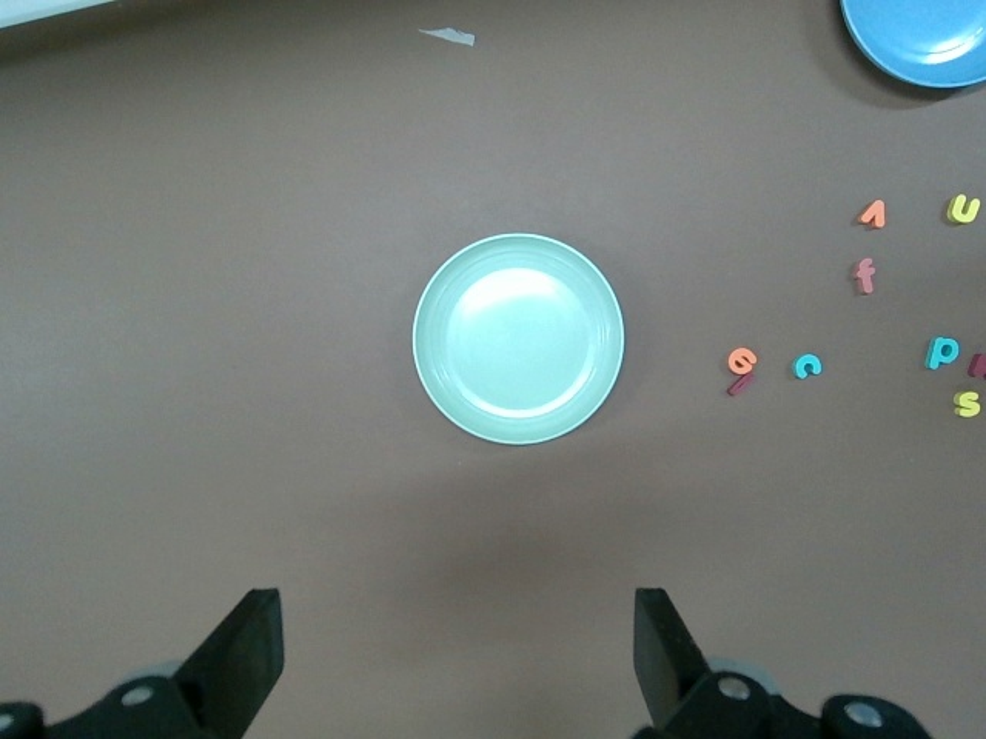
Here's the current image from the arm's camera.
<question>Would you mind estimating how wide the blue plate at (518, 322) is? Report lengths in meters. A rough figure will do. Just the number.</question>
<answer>0.20</answer>
